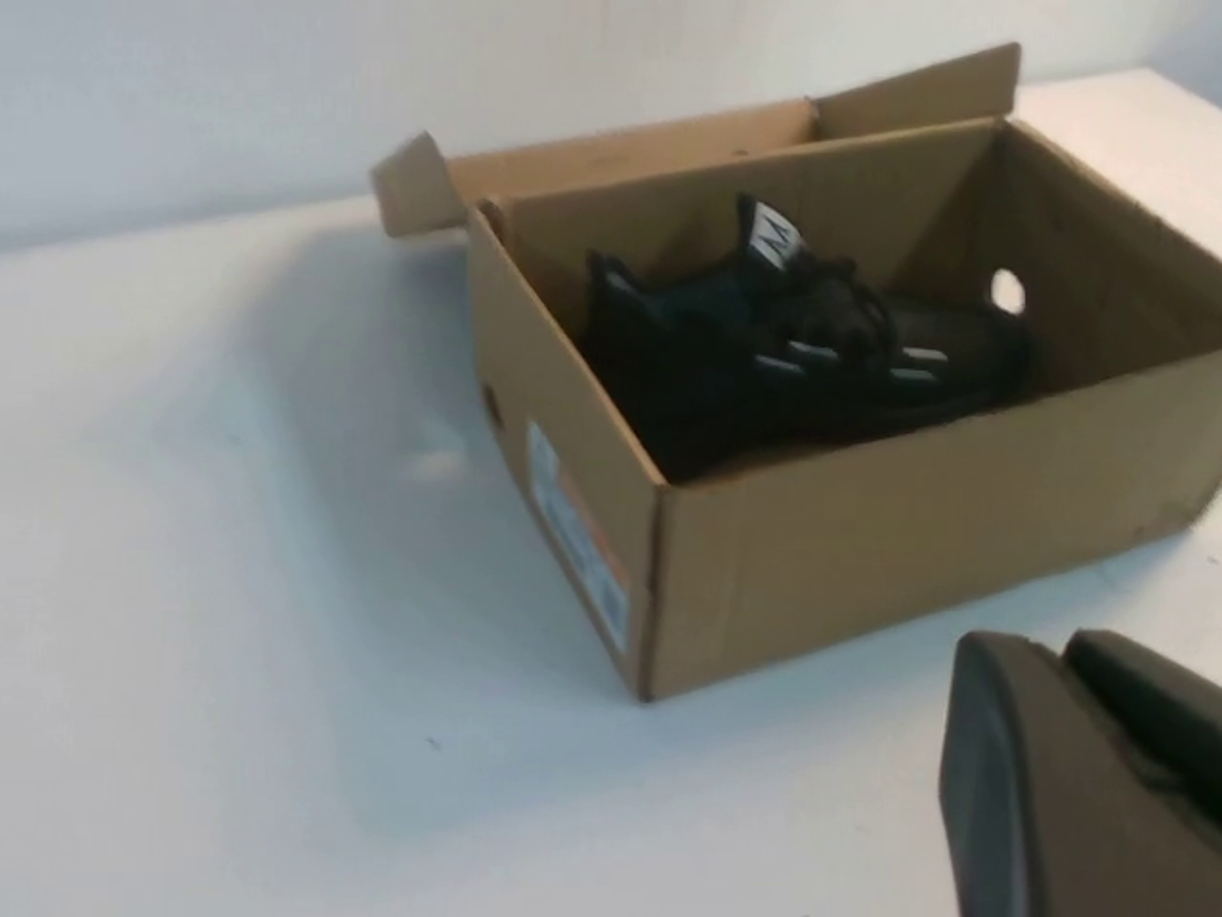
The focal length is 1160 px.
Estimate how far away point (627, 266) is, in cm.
59.9
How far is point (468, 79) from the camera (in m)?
0.774
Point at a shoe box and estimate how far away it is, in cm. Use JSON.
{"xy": [783, 554], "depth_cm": 45.7}
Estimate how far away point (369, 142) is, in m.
0.774
